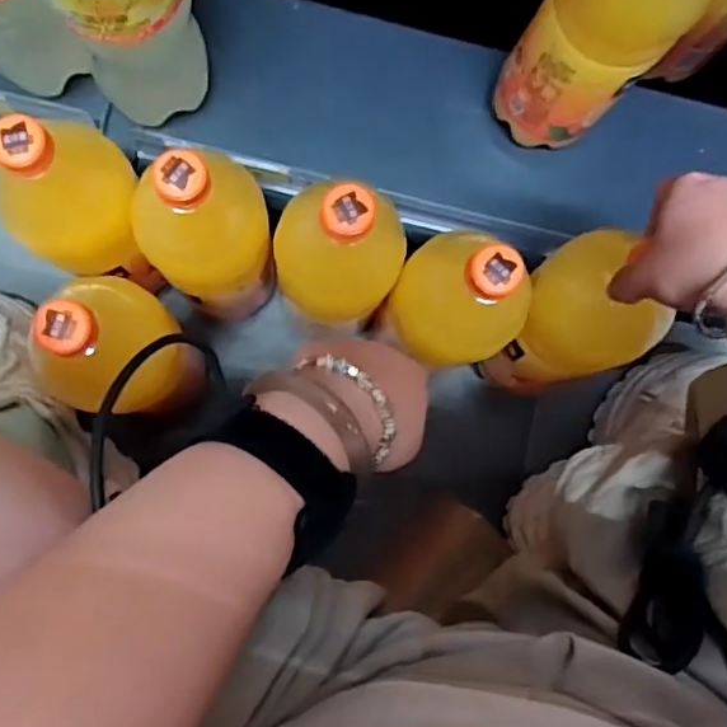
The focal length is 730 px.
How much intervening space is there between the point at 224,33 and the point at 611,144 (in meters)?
0.336

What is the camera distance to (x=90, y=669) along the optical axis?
200 millimetres

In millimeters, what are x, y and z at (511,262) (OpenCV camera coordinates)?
(81, -56, 402)

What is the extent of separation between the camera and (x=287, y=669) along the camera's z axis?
29.7cm

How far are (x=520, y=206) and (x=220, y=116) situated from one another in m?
0.261

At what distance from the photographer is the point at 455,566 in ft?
1.596

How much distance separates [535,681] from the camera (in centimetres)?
29.3

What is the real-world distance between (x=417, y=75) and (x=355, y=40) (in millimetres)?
59

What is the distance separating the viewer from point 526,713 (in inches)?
10.29

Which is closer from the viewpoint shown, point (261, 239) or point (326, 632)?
point (326, 632)

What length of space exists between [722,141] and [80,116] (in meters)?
0.524

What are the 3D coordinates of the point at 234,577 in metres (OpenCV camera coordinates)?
(-0.043, 0.071, 0.241)

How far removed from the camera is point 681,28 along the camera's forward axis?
434mm

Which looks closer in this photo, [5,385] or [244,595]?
[244,595]

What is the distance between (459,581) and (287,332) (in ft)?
0.937

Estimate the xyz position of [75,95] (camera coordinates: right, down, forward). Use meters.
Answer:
(-0.230, -0.214, 0.574)

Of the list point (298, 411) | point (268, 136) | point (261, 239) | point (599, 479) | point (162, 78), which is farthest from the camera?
point (268, 136)

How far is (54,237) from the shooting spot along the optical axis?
1.502 feet

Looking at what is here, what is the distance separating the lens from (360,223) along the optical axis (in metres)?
0.398

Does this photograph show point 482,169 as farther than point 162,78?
Yes

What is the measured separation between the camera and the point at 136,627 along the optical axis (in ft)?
0.695

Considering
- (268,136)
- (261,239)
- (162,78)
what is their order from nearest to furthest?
(261,239)
(162,78)
(268,136)

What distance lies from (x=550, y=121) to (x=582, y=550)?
0.329 metres
